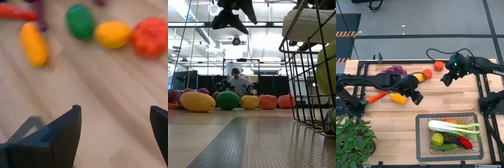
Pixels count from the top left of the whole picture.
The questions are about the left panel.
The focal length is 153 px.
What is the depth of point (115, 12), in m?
0.366
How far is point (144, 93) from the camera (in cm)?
30.8
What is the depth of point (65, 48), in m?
0.388
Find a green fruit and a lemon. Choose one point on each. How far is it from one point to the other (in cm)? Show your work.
Green fruit: at (79, 21), depth ≈ 32.2 cm
Lemon: at (113, 34), depth ≈ 30.0 cm
Gap in the image plane ≈ 7.9 cm
Depth gap = 32.2 - 30.0 = 2.2 cm
Straight-line distance = sqrt(gap in the image plane^2 + depth gap^2) = sqrt(7.9^2 + 2.2^2) = 8.2 cm
